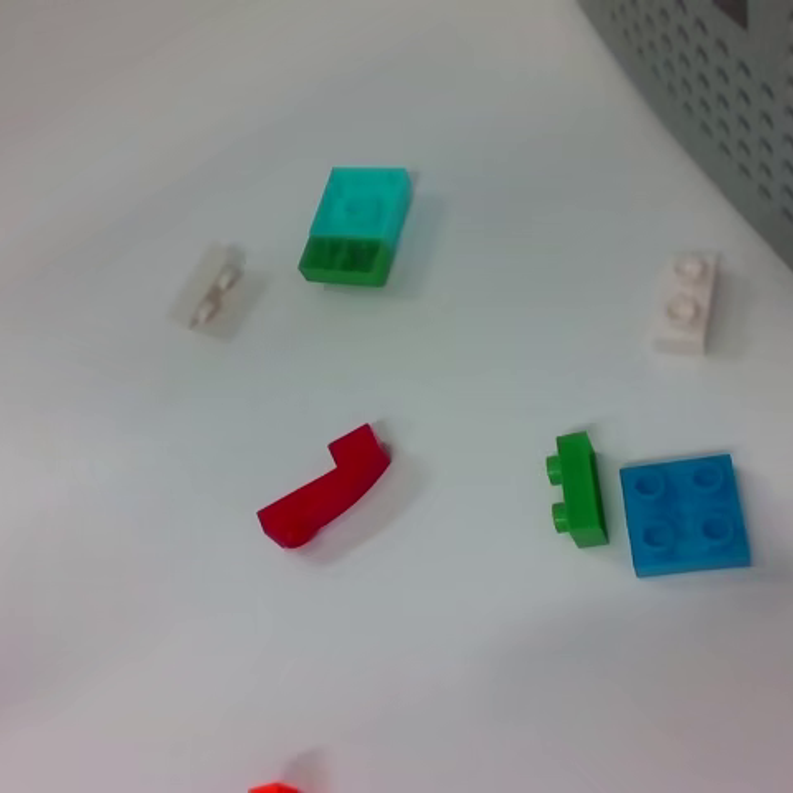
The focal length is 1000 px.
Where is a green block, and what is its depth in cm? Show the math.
Pixel: (580, 486)
Edge pixels: (565, 434), (583, 547)
Size in the image = √((583 − 565)² + (547 − 434)²) = 114 px
Actual size ≈ 3.5 cm
Depth = focal length × actual size / size in the image = 1000 × 3.5 / 114 = 30.7 cm
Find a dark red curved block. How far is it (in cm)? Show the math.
Pixel: (326, 486)
Edge pixels: (273, 539), (379, 440)
Size in the image = √((379 − 273)² + (539 − 440)²) = 145 px
Actual size ≈ 4.8 cm
Depth = focal length × actual size / size in the image = 1000 × 4.8 / 145 = 33.1 cm
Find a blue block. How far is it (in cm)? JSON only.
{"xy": [684, 514], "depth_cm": 29.0}
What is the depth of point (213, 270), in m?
0.41
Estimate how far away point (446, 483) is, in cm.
33.2
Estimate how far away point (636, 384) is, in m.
0.32
